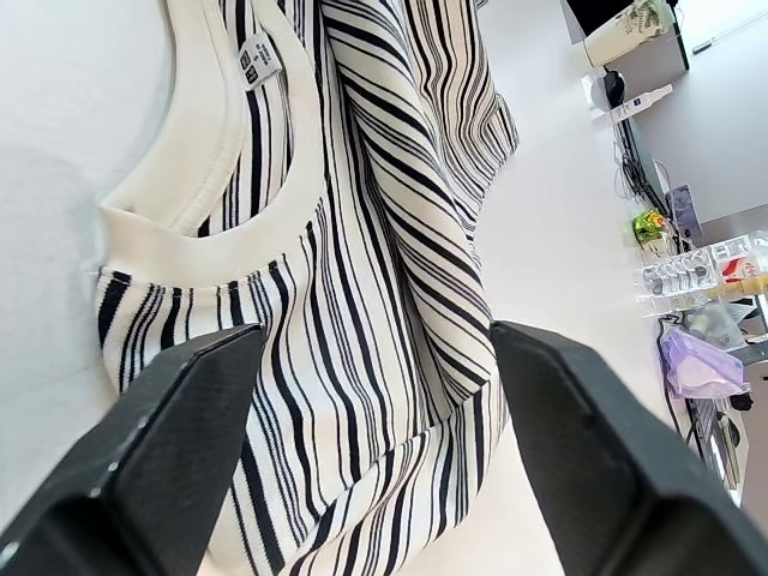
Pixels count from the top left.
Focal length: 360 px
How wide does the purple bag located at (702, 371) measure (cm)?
11.4 centimetres
